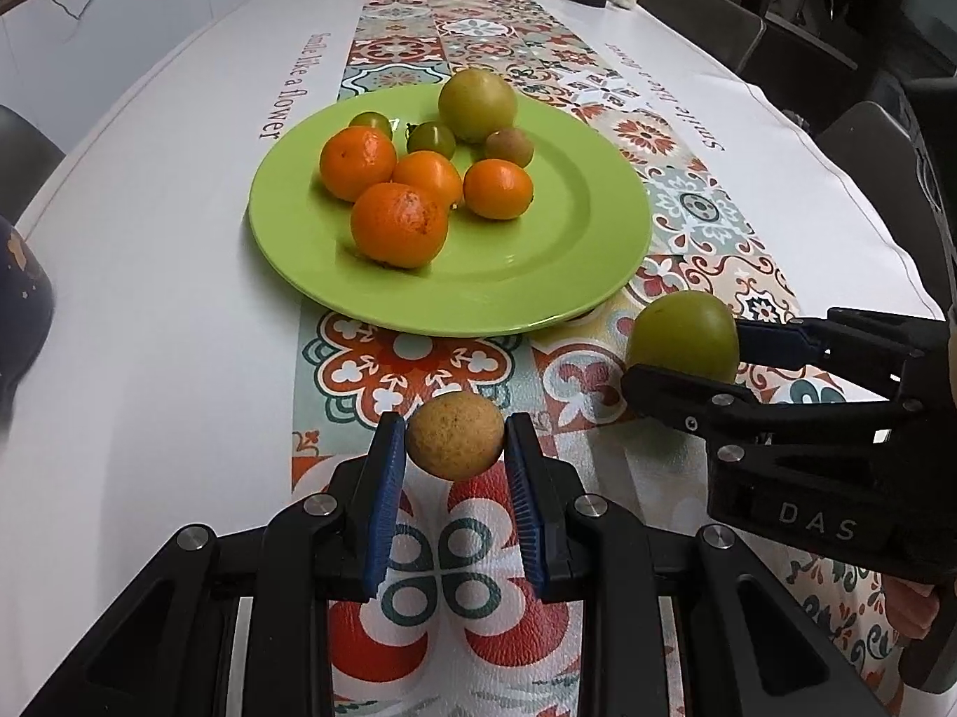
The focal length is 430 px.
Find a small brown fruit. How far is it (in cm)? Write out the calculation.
Location: (454, 436)
Edges: (453, 482), (456, 391)
Size in pixels = √((456 - 453)² + (482 - 391)²) = 91 px
True size ≈ 2.5 cm
Depth = focal length · true size / size in pixels = 430 · 2.5 / 91 = 11.8 cm
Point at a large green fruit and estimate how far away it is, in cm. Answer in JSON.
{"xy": [477, 104], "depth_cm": 23.2}
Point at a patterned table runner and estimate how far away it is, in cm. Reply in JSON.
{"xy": [474, 667], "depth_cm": 10.6}
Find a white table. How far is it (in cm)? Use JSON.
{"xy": [130, 331], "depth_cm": 17.1}
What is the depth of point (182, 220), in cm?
21.9
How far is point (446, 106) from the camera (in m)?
0.238
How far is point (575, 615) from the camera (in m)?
0.117
